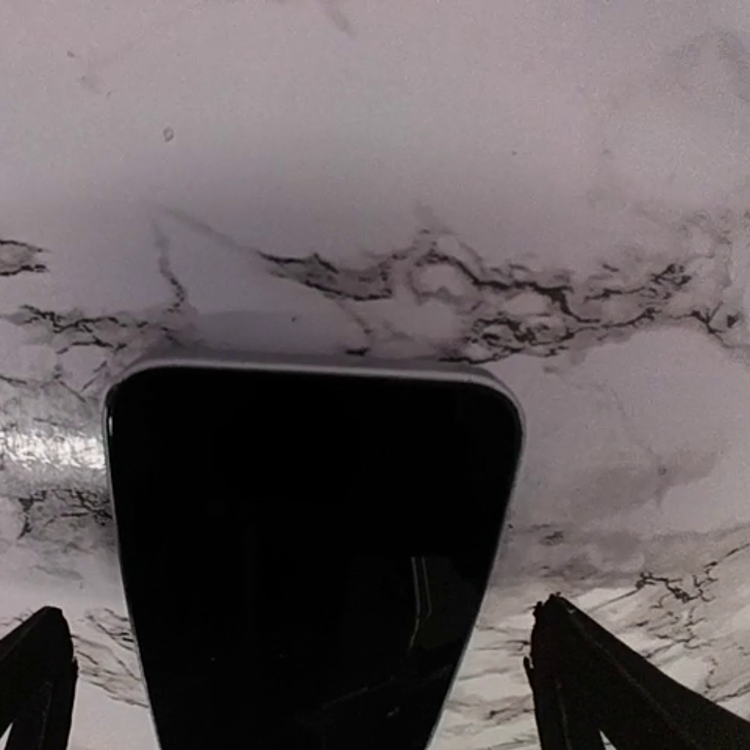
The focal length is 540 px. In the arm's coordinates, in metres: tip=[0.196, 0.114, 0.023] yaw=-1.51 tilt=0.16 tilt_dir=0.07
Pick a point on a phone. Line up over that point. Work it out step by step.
Phone: pixel (308, 508)
Spot straight below the gripper: (303, 620)
Gap right in the picture ≈ 0.001 m
Gap up in the picture ≈ 0.028 m
Picture right, in the arm's axes = (cos(yaw), sin(yaw)) = (cos(-1.51), sin(-1.51)) = (0.061, -0.998)
Picture up, in the arm's axes = (-sin(yaw), cos(yaw)) = (0.998, 0.061)
Move = gap right × picture right + gap up × picture up = 0.001 × (0.061, -0.998) + 0.028 × (0.998, 0.061) = (0.028, 0.001) m
Goal = tip + move = (0.196, 0.114) + (0.028, 0.001) = (0.224, 0.115) m
Distance to move = √(0.028² + 0.001²) = 0.028 m
Lined up before the move (within 0.02 m)? 0.028 ≥ 0.02, so no
